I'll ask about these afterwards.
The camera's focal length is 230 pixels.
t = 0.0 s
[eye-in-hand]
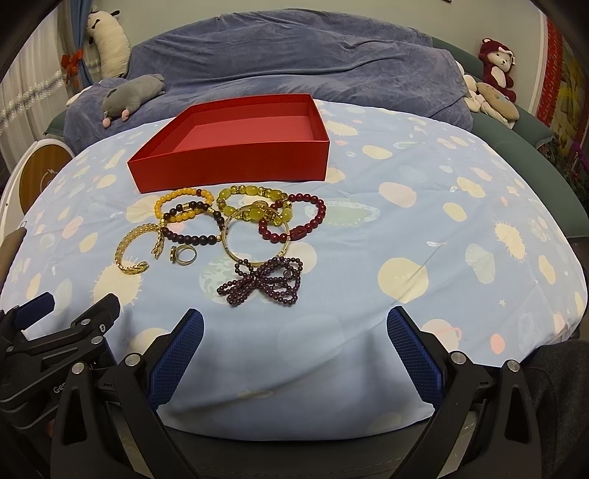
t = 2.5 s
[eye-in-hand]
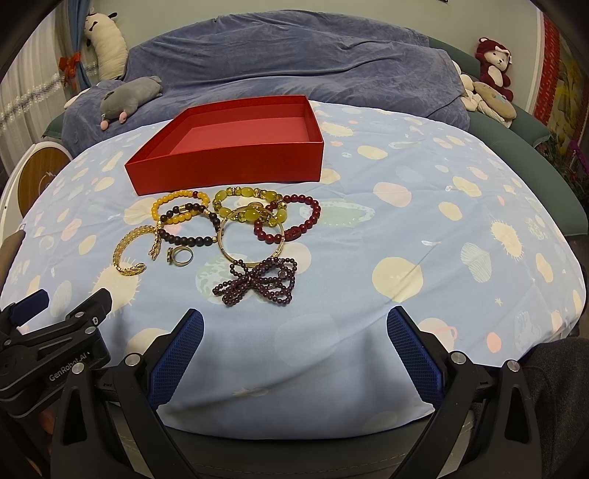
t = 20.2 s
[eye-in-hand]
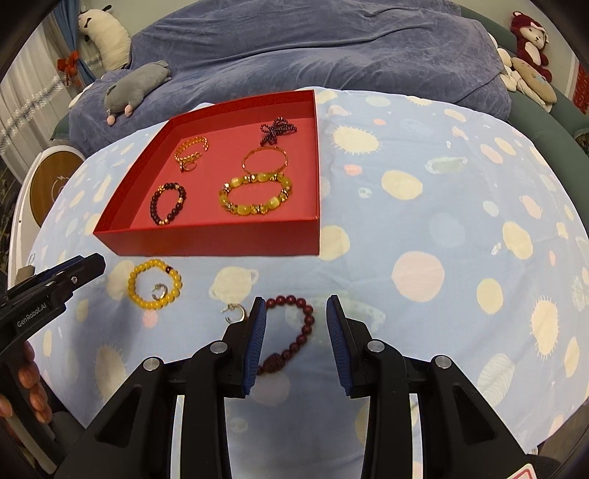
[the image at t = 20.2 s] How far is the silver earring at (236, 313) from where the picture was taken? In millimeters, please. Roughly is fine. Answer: ~172 millimetres
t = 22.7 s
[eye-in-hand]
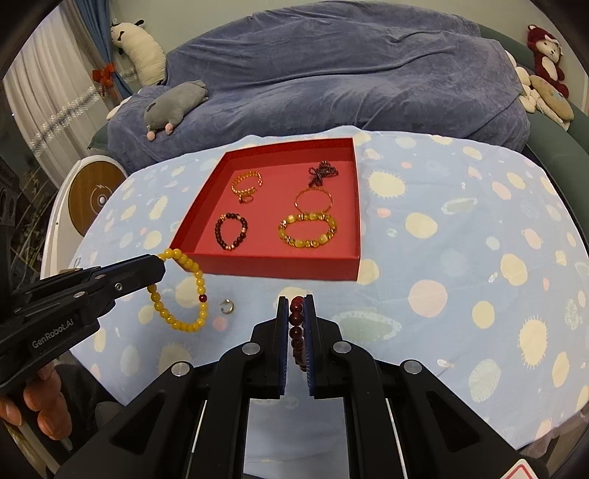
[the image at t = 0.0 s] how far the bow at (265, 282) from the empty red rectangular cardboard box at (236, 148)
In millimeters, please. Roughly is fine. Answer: ~141 millimetres
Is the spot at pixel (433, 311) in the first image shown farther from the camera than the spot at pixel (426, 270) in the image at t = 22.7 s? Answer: no
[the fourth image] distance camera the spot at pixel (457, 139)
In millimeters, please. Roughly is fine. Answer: ~382 millimetres
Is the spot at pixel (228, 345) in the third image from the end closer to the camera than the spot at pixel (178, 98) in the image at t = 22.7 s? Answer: yes
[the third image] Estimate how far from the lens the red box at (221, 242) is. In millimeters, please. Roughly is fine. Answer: ~177 millimetres
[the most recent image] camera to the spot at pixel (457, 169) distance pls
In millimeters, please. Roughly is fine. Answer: ~326 millimetres
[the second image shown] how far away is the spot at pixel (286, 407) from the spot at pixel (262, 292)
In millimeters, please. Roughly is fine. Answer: ~80 millimetres
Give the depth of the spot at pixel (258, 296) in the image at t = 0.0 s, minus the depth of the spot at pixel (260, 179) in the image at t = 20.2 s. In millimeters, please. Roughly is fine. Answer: -80 millimetres
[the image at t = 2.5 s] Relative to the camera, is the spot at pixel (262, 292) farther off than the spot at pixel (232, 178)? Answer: no
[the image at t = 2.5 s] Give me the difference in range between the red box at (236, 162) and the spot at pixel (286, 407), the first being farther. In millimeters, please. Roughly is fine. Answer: ~114 millimetres
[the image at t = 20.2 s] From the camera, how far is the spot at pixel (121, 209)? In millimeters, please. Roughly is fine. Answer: ~221 millimetres
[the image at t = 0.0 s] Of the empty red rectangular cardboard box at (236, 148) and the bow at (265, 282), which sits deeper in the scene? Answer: the empty red rectangular cardboard box
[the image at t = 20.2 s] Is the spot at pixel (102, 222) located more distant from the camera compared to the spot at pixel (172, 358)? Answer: yes
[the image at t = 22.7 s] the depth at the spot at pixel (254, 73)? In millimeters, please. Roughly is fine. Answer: ~1005 millimetres
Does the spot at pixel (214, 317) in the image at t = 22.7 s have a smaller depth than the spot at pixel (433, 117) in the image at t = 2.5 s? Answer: yes
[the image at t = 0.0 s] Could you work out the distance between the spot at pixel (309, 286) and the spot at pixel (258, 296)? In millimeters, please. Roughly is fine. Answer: ~38 millimetres
